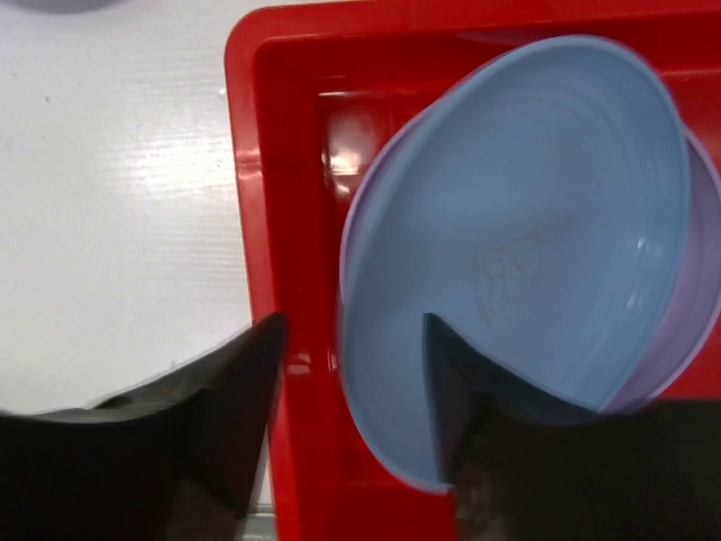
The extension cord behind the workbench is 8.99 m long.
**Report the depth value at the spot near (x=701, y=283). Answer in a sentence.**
That's 24.2 centimetres.

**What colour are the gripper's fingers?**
Black or very dark

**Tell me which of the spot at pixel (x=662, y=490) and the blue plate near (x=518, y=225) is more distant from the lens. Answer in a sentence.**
I'd go with the blue plate near (x=518, y=225).

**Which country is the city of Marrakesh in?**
Marrakesh is in Morocco.

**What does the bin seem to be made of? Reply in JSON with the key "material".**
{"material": "plastic"}

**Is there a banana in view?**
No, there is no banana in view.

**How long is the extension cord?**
The extension cord is 8.99 m long.

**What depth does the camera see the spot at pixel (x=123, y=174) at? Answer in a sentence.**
It's 26.9 centimetres away.

